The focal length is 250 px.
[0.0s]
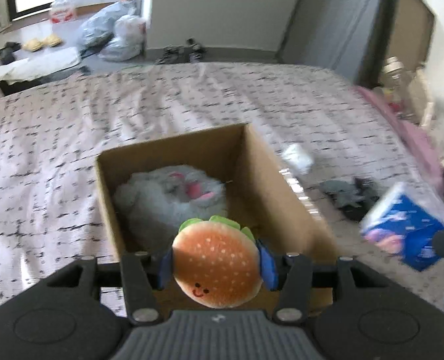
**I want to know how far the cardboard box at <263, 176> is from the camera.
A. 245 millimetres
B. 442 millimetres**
A

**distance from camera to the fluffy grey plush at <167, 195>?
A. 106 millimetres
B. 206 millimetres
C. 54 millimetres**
B

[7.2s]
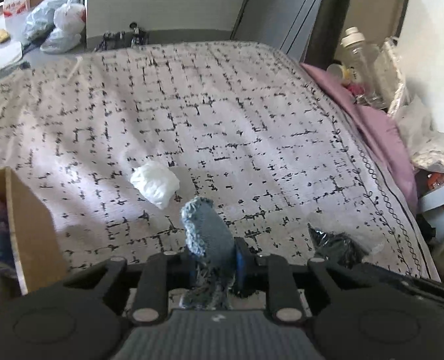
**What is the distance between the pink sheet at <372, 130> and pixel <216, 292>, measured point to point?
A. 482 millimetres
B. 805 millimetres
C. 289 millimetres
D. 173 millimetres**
A

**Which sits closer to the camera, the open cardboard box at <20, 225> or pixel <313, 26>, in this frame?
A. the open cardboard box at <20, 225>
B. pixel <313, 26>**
A

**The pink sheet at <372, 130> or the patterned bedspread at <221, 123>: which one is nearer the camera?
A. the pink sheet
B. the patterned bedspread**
B

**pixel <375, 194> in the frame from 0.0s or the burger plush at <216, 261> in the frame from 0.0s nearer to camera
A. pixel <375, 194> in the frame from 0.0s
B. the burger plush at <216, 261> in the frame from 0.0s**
B

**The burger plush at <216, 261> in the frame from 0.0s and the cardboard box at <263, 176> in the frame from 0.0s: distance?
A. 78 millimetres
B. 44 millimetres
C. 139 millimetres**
C

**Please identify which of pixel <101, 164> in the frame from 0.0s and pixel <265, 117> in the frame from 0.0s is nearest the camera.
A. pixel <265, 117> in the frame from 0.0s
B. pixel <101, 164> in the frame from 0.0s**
B

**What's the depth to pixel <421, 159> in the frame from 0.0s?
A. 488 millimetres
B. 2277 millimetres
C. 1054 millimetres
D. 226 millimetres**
A

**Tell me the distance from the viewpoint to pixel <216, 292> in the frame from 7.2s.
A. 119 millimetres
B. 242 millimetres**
A

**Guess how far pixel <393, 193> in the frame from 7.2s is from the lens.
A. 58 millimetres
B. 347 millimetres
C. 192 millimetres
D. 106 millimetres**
B

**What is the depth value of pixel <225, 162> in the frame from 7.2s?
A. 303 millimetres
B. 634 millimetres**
A

